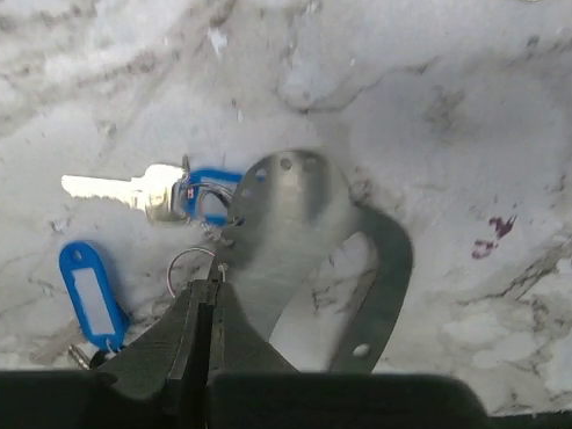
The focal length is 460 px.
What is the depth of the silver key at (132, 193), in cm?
18.5
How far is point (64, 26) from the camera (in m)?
0.16
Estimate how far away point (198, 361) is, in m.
0.09
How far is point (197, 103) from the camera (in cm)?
17.0
